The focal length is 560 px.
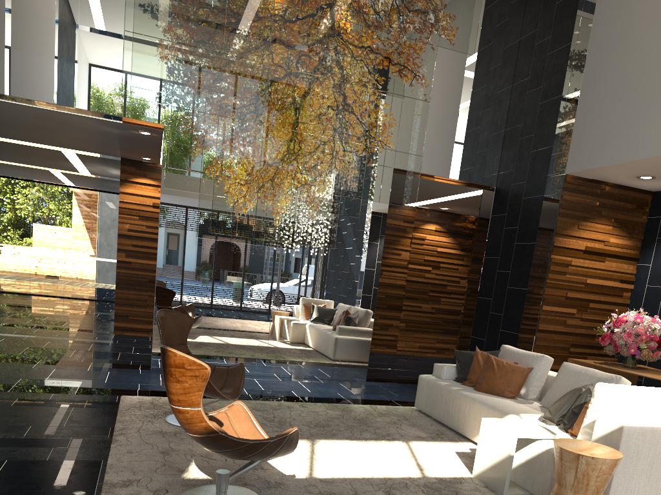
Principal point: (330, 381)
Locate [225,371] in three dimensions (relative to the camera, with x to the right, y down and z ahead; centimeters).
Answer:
(-92, -8, 490)

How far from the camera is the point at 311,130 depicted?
5.81 meters

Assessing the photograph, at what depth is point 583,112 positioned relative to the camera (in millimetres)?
6089

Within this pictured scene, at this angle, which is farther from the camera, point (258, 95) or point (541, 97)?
point (541, 97)

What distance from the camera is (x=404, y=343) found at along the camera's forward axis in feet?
35.8

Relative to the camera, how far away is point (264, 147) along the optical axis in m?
5.70

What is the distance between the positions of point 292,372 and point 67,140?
4.59 m

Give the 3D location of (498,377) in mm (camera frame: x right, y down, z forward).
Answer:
(1608, -35, 5321)

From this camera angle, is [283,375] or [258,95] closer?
[258,95]

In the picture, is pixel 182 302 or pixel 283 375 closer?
pixel 182 302

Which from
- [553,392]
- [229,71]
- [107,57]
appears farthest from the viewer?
[107,57]

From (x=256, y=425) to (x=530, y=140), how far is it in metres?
5.57

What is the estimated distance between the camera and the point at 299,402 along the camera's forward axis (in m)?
5.93

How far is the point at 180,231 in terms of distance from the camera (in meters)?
6.49

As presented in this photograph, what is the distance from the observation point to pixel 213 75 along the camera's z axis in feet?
17.8

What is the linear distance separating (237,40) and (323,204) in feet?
5.70

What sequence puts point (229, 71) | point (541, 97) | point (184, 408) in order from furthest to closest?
point (541, 97), point (229, 71), point (184, 408)

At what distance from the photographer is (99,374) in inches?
244

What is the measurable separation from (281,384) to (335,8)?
4.04 metres

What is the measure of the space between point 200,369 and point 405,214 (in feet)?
27.6

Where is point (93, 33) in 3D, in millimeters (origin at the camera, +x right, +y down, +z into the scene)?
(-2476, -3646, 5826)

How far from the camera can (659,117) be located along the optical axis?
517cm

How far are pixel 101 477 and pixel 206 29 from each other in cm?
439
